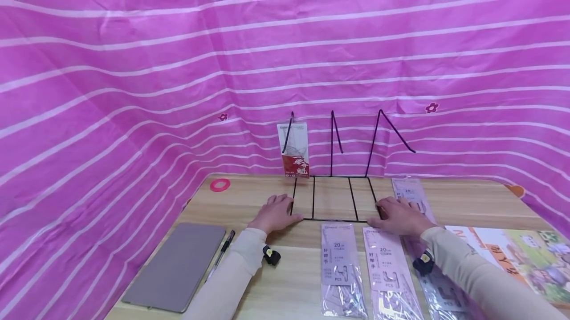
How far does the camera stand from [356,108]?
58.1 cm

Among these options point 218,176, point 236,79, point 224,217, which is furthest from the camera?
point 218,176

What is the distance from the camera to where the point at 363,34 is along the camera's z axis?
466 millimetres

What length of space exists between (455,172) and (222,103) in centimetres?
76.6

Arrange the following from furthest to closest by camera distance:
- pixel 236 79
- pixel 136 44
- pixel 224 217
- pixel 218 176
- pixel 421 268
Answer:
pixel 218 176
pixel 224 217
pixel 236 79
pixel 421 268
pixel 136 44

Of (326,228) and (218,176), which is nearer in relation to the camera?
(326,228)

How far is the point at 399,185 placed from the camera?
2.239ft

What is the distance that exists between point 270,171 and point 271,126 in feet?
0.737

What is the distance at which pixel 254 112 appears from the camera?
1.936 feet

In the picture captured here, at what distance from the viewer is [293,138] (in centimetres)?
59.1

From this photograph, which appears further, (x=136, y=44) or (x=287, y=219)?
(x=287, y=219)

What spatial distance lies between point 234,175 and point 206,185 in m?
0.106

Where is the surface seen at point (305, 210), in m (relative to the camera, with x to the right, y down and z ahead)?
(0.053, 0.169, 0.618)

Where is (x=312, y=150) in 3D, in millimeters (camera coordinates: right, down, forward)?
(82, -35, 688)

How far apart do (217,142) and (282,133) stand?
233mm

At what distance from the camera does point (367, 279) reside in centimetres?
43.8

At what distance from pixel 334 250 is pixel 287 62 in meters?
0.524

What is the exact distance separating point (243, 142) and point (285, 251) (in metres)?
0.391

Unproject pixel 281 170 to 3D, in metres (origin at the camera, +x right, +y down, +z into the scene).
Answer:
(-0.025, 0.041, 0.746)

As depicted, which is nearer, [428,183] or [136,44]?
[136,44]

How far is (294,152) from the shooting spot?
2.019 ft

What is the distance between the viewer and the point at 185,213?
62.5cm

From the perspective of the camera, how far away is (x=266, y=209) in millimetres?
544
